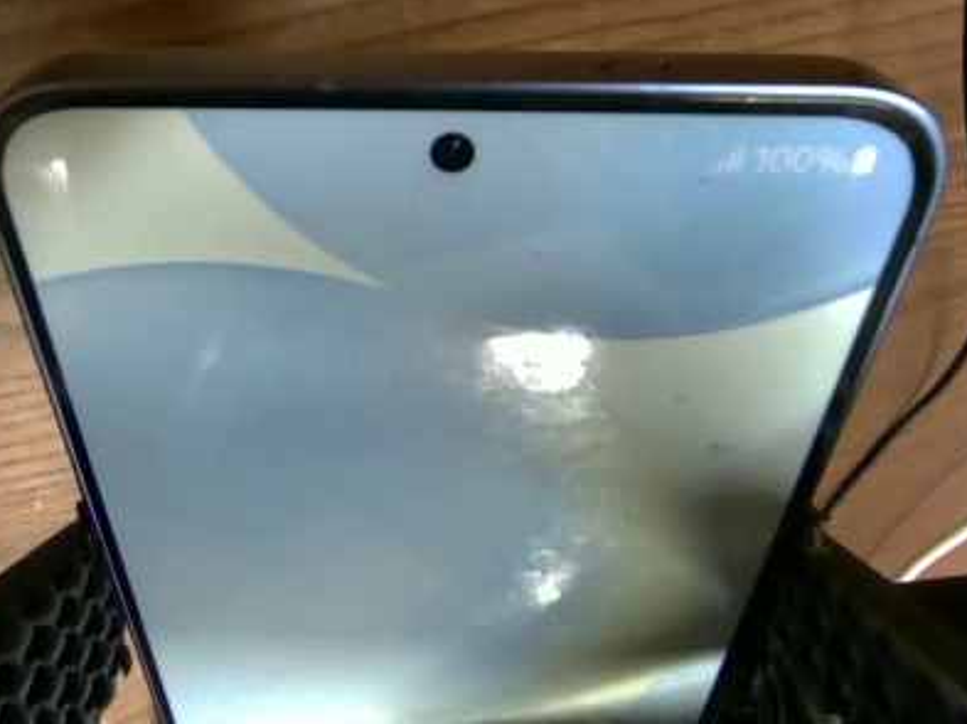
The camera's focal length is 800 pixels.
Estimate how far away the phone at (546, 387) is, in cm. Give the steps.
Real size: about 7.3 cm
Edge pixels: (50, 387), (855, 387)
Apparent size = 855 - 50 = 805 px
Distance = focal length * real size / apparent size = 800 * 7.3 / 805 = 7.3 cm
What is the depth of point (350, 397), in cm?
7.2
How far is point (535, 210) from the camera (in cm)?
6.3
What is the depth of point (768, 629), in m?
0.088
